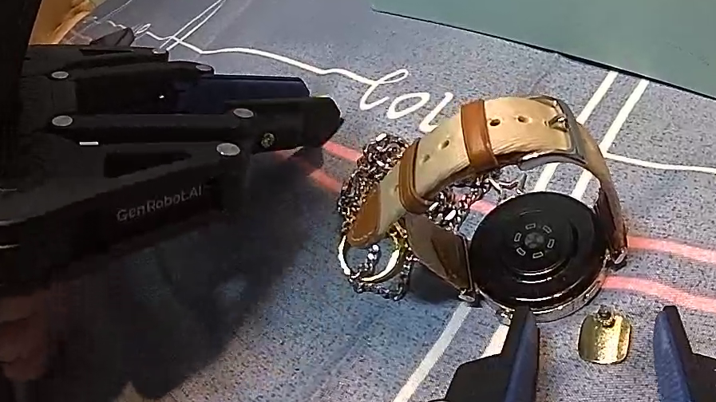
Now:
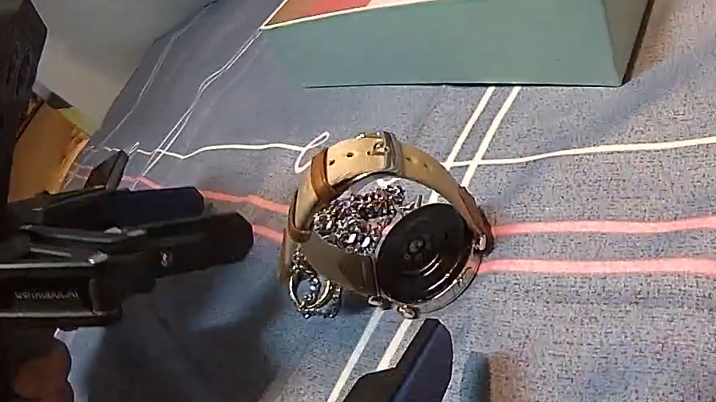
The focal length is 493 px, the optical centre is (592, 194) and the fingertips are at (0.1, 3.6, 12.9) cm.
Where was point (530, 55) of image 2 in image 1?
[674, 50]
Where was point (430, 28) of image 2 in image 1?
out of view
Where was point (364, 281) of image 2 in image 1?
[456, 269]
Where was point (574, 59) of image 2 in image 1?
out of view
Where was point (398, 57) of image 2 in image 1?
[503, 5]
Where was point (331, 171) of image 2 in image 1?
[495, 134]
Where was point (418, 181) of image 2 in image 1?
[597, 170]
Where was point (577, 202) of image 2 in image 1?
out of view
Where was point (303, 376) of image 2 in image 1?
[353, 371]
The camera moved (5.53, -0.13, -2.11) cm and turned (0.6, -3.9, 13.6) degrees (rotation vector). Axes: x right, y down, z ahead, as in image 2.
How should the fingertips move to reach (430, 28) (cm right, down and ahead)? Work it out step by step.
Match in image 1: out of view, so can't triangulate
Depth by eye ≈ 19.0 cm
Right of the camera ≈ -6.8 cm
Down from the camera ≈ -7.0 cm
From the fingertips = (right, down, depth) - fingertips = (-6.8, -7.0, 19.0) - (0.1, 3.6, 12.9) = (-6.9, -10.6, 6.1) cm
Between the fingers? no
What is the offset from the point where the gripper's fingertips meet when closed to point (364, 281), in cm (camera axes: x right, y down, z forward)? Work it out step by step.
Match in image 1: (456, 269)
Lens distortion: too large to triangulate
Depth by eye ≈ 14.3 cm
Right of the camera ≈ -7.2 cm
Down from the camera ≈ 2.8 cm
From the fingertips = (right, down, depth) - fingertips = (-7.2, 2.8, 14.3) - (0.1, 3.6, 12.9) = (-7.3, -0.8, 1.4) cm
Between the fingers? no
